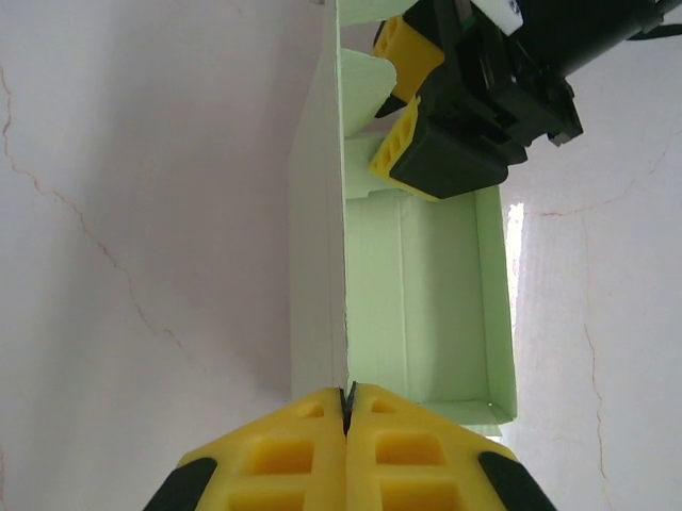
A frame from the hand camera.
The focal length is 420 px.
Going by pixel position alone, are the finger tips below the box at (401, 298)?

Yes.

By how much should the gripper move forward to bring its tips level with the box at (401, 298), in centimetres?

About 15.6cm along the axis.

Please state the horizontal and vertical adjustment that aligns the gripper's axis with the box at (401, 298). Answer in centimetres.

Go 3.5cm to the right and 6.7cm down.

